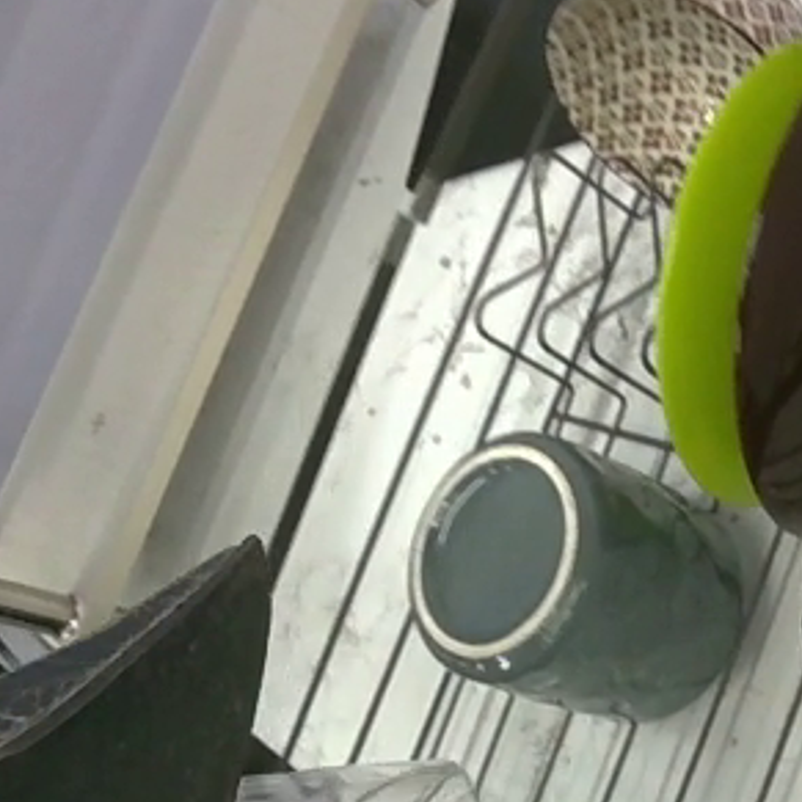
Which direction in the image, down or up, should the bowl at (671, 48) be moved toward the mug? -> down
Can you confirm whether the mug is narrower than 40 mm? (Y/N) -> N
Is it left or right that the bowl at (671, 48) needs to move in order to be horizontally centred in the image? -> left
